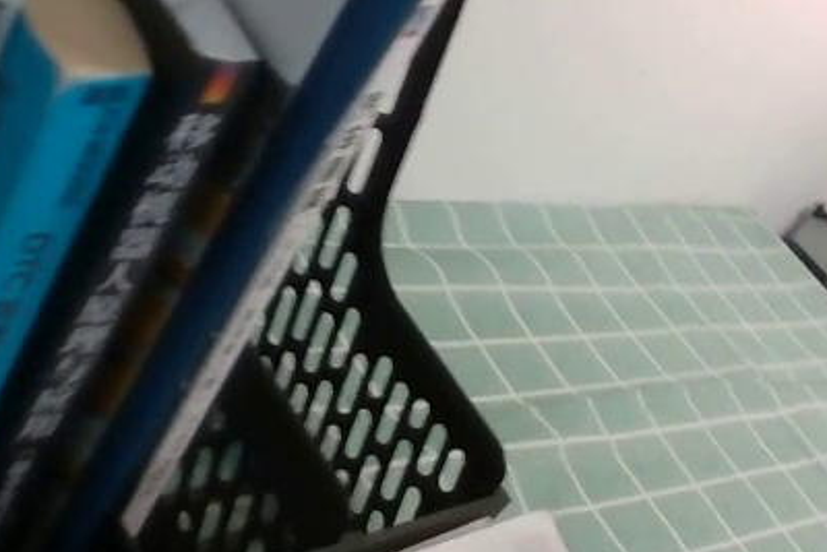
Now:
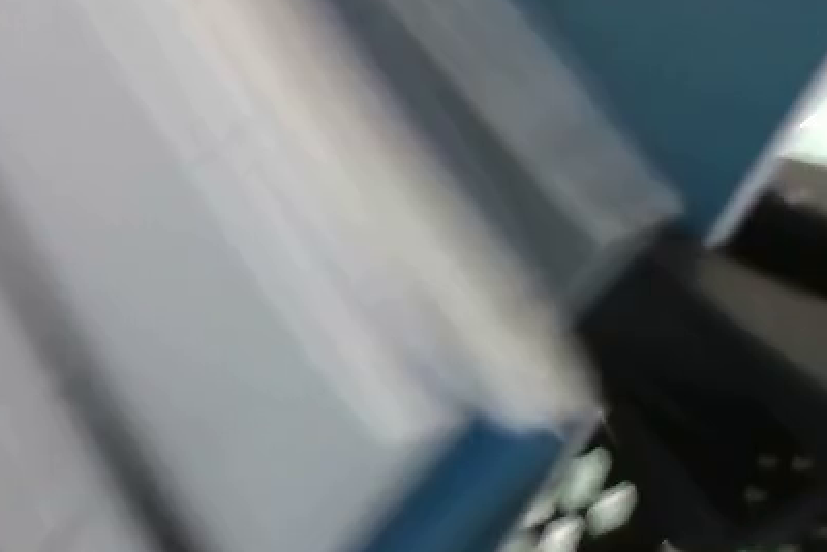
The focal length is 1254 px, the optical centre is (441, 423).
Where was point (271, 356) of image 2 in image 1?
out of view
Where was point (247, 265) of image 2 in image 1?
out of view
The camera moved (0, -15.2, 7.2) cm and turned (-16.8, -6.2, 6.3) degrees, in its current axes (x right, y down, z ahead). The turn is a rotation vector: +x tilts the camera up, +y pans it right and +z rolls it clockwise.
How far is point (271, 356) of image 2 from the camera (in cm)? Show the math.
Same point in image 1: out of view, so can't triangulate
Estimated depth ≈ 12.1 cm
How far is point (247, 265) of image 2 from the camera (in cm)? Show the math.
Same point in image 1: out of view, so can't triangulate
Estimated depth ≈ 11.8 cm
